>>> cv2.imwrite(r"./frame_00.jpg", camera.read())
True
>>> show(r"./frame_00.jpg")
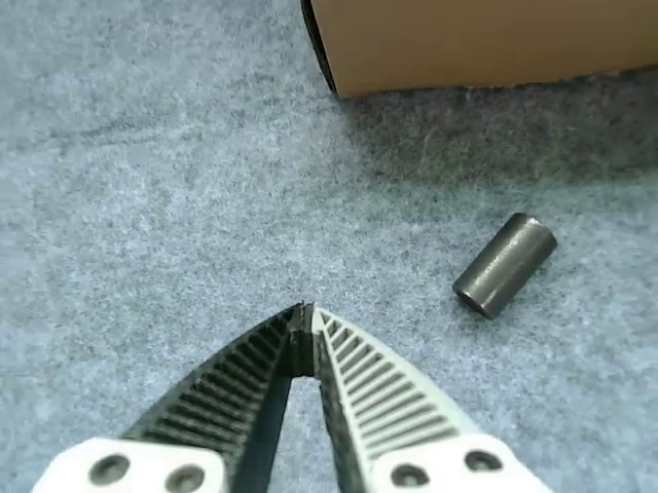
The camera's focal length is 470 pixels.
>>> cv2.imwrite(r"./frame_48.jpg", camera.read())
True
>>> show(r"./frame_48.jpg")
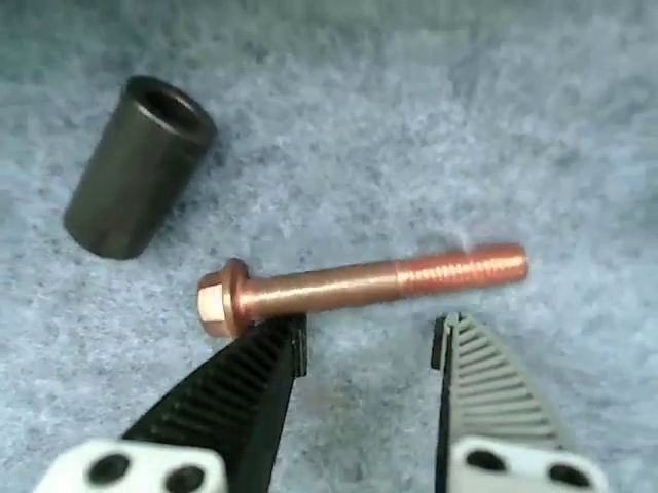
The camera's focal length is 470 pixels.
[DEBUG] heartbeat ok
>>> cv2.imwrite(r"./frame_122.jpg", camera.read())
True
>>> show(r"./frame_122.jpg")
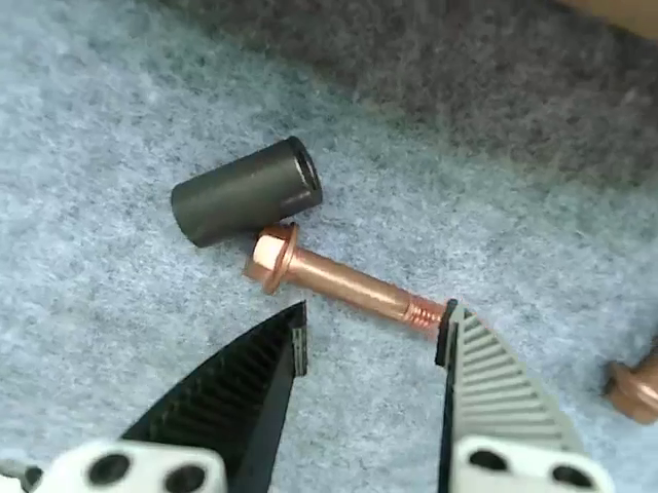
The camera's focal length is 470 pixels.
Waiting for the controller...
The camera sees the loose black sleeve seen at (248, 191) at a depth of 11.3 centimetres.
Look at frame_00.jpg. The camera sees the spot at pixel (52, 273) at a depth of 18.0 centimetres.
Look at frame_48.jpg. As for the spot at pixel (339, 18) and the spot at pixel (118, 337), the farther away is the spot at pixel (118, 337).
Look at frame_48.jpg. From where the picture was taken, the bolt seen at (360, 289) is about 12.2 centimetres away.
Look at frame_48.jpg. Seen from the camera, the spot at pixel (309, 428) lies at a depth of 15.7 centimetres.
